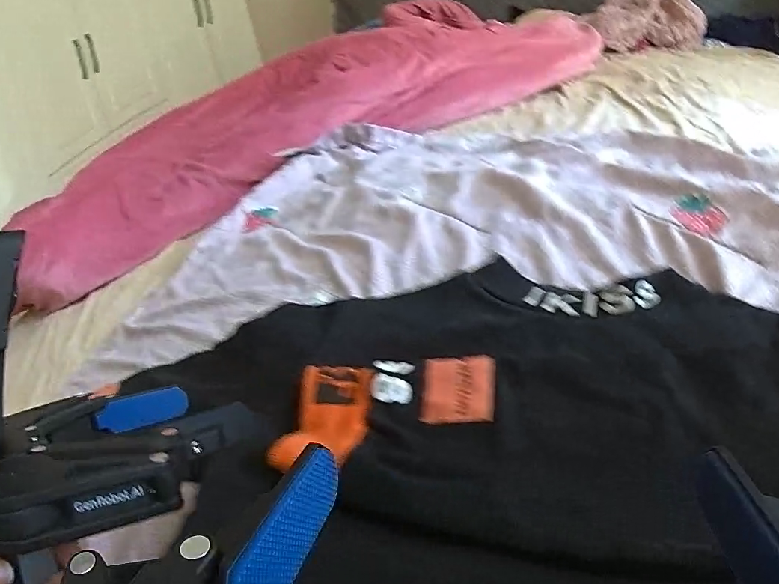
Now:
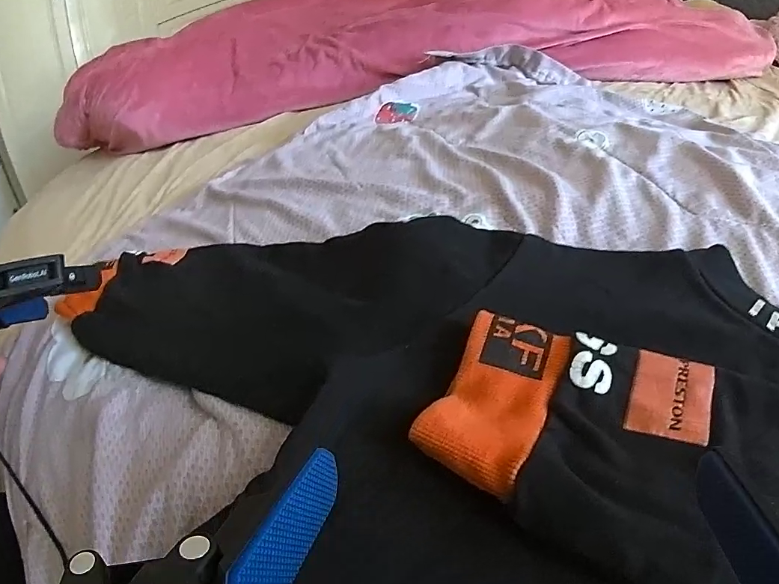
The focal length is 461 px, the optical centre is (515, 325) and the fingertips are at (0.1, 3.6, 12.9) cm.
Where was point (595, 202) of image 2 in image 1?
[404, 252]
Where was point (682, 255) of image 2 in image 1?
[464, 276]
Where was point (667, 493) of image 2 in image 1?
[452, 461]
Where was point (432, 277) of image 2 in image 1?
[282, 353]
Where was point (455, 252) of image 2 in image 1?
[296, 329]
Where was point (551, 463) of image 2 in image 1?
[366, 460]
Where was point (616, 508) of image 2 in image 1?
[410, 479]
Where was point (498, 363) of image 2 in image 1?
[324, 400]
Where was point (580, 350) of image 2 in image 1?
[377, 373]
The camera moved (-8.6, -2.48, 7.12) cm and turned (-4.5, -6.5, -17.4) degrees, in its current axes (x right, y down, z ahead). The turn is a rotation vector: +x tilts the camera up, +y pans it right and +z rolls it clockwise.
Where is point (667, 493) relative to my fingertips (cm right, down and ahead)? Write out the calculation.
Same point in image 1: (452, 461)
Lens distortion: too large to triangulate
Depth ~ 17.0 cm
Right of the camera ~ 6.1 cm
Down from the camera ~ 6.8 cm
Offset = (right, down, depth) - fingertips = (6.1, 6.8, 17.0) - (0.1, 3.6, 12.9) = (6.0, 3.2, 4.1) cm
Between the fingers? no
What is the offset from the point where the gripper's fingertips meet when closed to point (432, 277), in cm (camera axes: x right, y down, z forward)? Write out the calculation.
Same point in image 1: (282, 353)
Lens distortion: too large to triangulate
Depth ~ 25.5 cm
Right of the camera = (x - centre x) * depth / focal length = (432 - 515) * 25.5 / 461 = -4.6 cm
Down from the camera = (y - centre y) * depth / focal length = (277 - 325) * 25.5 / 461 = -2.7 cm
Offset = (right, down, depth) - fingertips = (-4.6, -2.7, 25.5) - (0.1, 3.6, 12.9) = (-4.7, -6.3, 12.6) cm
Between the fingers? no
